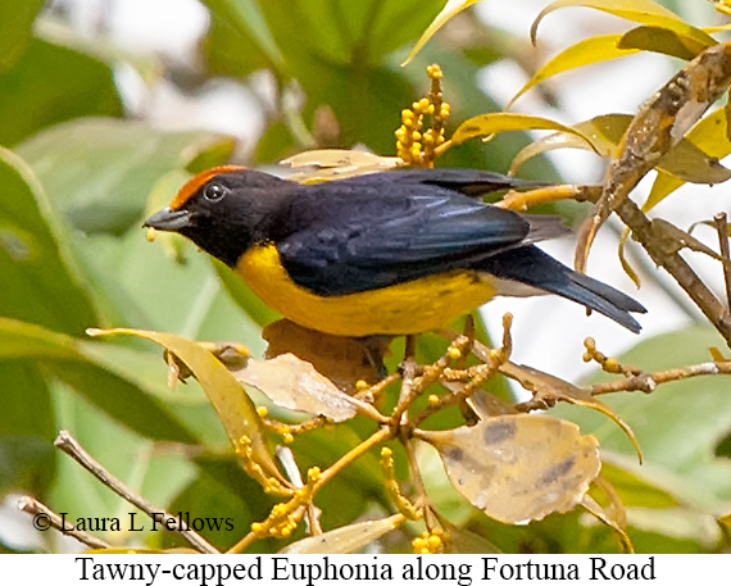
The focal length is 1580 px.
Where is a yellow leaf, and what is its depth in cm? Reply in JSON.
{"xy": [216, 393], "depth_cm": 26.9}
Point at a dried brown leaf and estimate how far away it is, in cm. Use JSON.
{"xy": [518, 464], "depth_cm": 26.4}
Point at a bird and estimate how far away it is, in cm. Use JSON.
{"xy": [378, 246], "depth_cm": 32.8}
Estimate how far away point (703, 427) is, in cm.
40.8
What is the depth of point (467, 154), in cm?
44.2
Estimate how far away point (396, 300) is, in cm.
32.2
